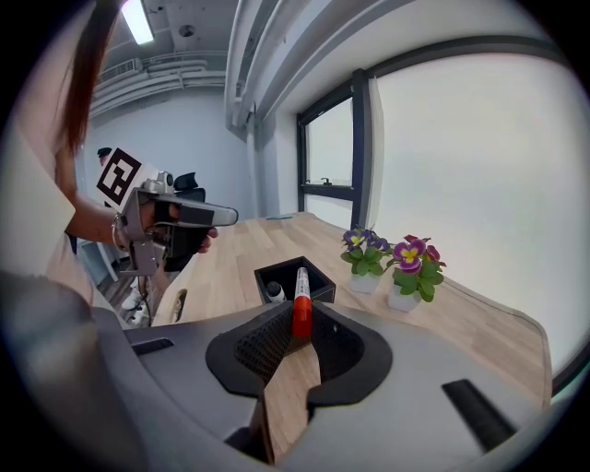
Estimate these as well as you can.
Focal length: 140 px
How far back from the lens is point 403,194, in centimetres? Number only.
69.3
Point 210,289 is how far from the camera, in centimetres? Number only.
30.5
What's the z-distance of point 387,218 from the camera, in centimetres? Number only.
82.4
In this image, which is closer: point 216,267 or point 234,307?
point 234,307
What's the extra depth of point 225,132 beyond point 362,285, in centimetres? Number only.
149.5
